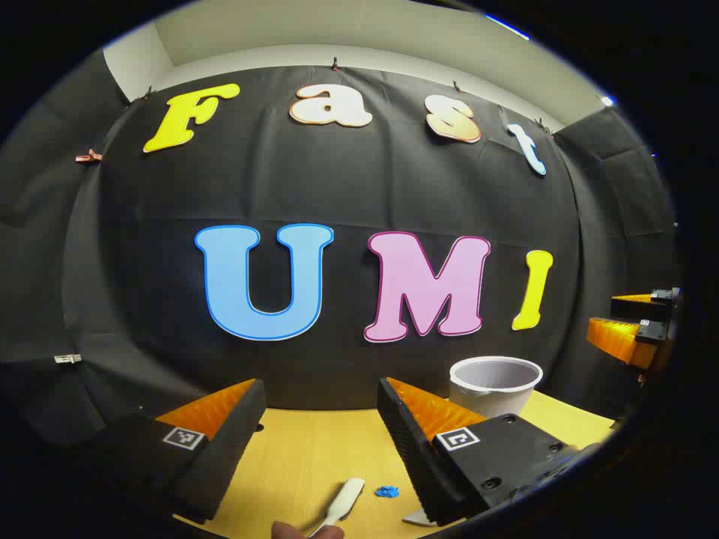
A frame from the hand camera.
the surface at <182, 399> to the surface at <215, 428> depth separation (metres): 0.387
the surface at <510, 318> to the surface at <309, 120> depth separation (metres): 0.115
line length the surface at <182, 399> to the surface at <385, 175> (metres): 0.887
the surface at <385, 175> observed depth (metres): 0.531
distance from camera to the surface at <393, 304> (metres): 0.539
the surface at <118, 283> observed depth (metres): 0.392
